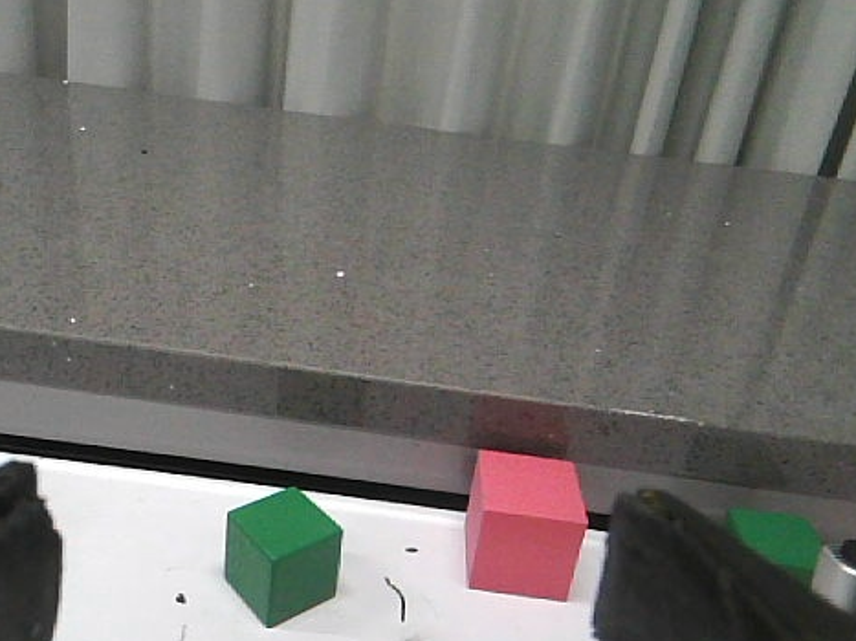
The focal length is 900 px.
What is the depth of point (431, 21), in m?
1.071
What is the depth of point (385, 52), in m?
1.111
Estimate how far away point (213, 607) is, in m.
0.510
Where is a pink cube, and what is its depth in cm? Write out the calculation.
Pixel: (526, 511)
Opposite edges: (516, 592), (535, 456)
Size in the image = √((535 − 516)² + (592 − 456)²) = 137 px
Real size ≈ 8.2 cm
Distance = focal length × real size ÷ size in the image = 900 × 8.2 ÷ 137 = 53.9 cm
